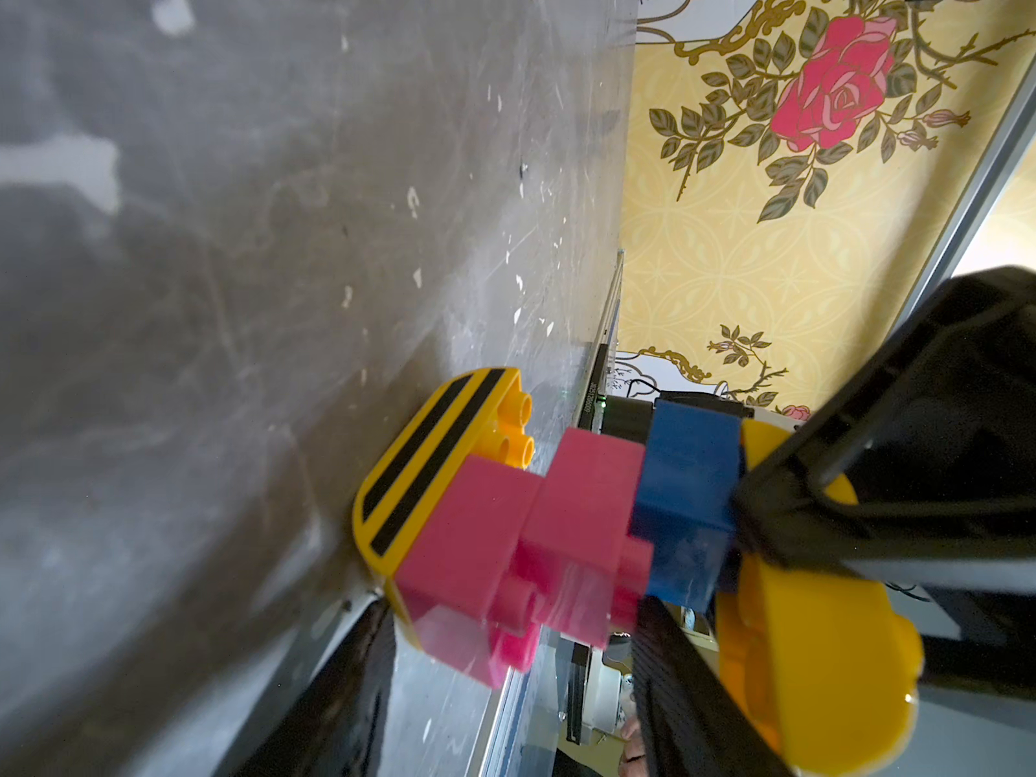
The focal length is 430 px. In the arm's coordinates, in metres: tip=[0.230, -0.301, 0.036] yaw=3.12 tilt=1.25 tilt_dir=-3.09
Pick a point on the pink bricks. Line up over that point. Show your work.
Pink bricks: pixel (581, 511)
Going straight down, the gripper lands at: (501, 622)
Error right in the picture ≈ 0.008 m
Error up in the picture ≈ 0.025 m
Picture right, in the arm's axes = (cos(yaw), sin(yaw)) = (cos(3.12), sin(3.12)) = (-1.000, 0.022)
Picture up, in the arm's axes = (-sin(yaw), cos(yaw)) = (-0.022, -1.000)
Move = error right * picture right + error up * picture up = 0.008 * (-1.000, 0.022) + 0.025 * (-0.022, -1.000) = (-0.009, -0.025) m
Target = tip + move = (0.230, -0.301) + (-0.009, -0.025) = (0.221, -0.326) m
Length of the move = sqrt((-0.009)^2 + (-0.025)^2) = 0.027 m
Lined up before the move (within 0.02 m)? 0.027 >= 0.02, so no
